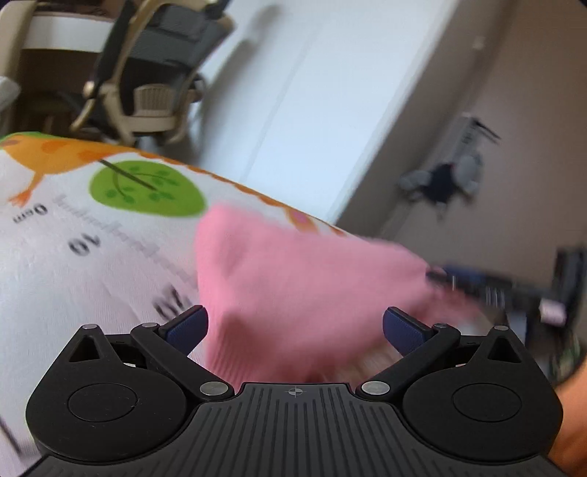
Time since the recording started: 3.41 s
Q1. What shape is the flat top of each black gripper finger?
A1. Rounded, with a circular outline.

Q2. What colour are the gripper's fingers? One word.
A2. Black

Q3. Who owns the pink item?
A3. Can't tell from the photo.

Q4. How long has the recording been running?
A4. The recording has been running for 3.41 s.

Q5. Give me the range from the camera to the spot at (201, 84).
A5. around 1085 mm

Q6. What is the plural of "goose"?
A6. The plural of "goose" is "geese".

